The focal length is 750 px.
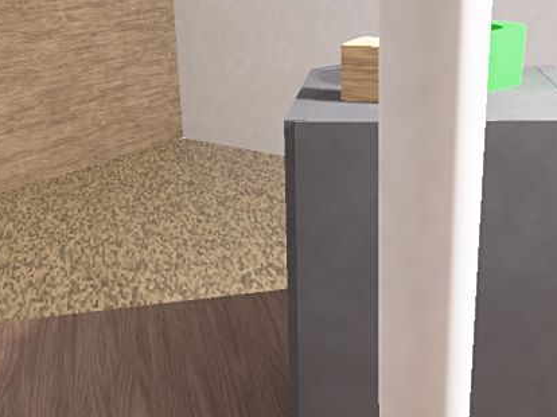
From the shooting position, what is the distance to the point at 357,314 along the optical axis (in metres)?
0.637

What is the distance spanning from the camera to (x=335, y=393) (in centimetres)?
66.6

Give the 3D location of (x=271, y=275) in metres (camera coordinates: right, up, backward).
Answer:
(-0.027, -0.243, -2.733)

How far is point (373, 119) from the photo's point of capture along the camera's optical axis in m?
0.588

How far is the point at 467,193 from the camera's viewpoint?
0.396m

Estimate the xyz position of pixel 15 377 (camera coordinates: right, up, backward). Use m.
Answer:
(-0.313, -0.201, -0.865)

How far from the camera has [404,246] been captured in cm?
40.9

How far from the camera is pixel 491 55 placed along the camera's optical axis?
661mm

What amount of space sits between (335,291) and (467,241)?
237 mm

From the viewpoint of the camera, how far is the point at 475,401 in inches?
25.62

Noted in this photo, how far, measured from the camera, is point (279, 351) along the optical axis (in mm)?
914

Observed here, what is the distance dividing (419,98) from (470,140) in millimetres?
35

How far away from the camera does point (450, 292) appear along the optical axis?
1.357 ft

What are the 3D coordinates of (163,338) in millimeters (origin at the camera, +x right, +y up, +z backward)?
(-148, -167, -949)
